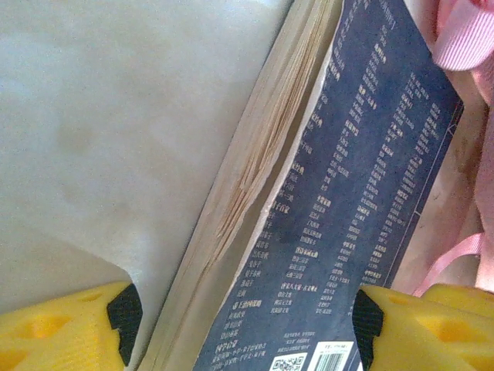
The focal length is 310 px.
Is the gripper pointing at the book tightly enough, meaning within 2 cm?
1) Yes 2) No
2
Looking at the wrist feed, should the fingers be moved up or down to point at the pink strap seen at 464,46?
1) up 2) down
1
Robot, how far forward along the gripper's axis is the pink strap seen at 464,46 from your fingertips?
1) 4.2 cm 2) 29.6 cm 3) 8.0 cm 4) 15.4 cm
3
How far to the left or right of where the gripper is pointing is the pink strap seen at 464,46?
1) right 9.8 cm 2) left 9.8 cm
1
Robot, how far forward along the gripper's axis is the book from your fingertips?
1) 4.6 cm 2) 7.8 cm 3) 22.4 cm 4) 13.3 cm
1
